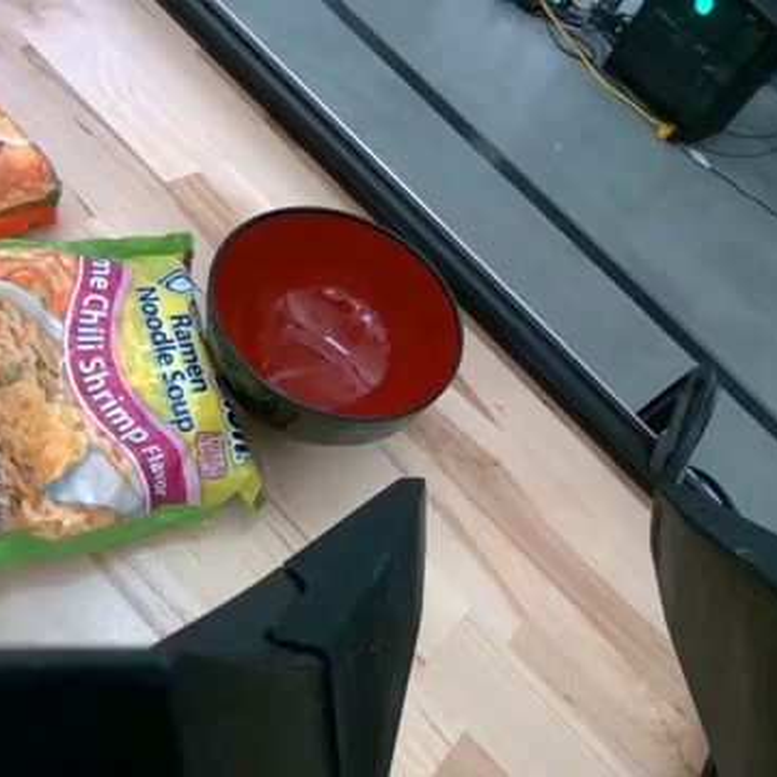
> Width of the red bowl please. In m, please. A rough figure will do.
0.12
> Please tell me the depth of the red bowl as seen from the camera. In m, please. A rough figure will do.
0.34
